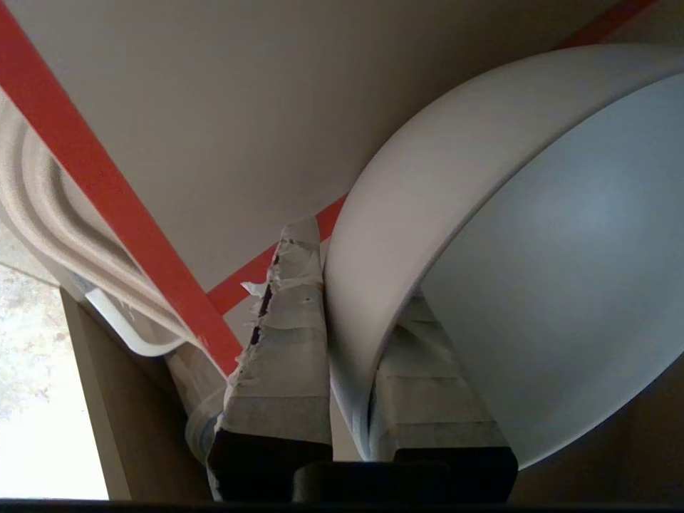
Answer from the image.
The z-distance from the camera to pixel [519, 239] is 17.5 cm.
When pixel [472, 275] and pixel [152, 194] are compared by distance to the camera, the closer is pixel [152, 194].
Looking through the camera, pixel [456, 284] is about 17.7 cm away.
Checking pixel [341, 58] against pixel [586, 324], the farther from the camera turns out to be pixel [586, 324].
